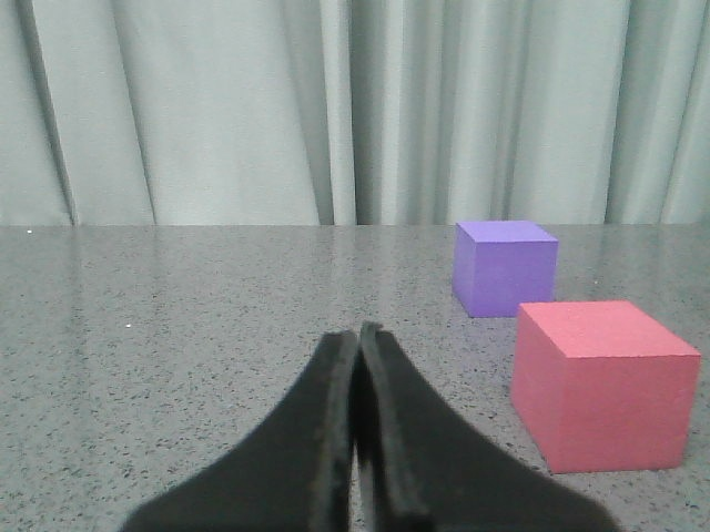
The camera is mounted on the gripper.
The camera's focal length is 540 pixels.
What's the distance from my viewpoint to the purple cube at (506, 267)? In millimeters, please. 396 mm
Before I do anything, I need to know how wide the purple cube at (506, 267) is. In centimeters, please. 8.2 cm
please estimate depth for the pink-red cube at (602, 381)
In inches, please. 9.3 in
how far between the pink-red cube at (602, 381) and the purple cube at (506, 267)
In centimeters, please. 16.6 cm
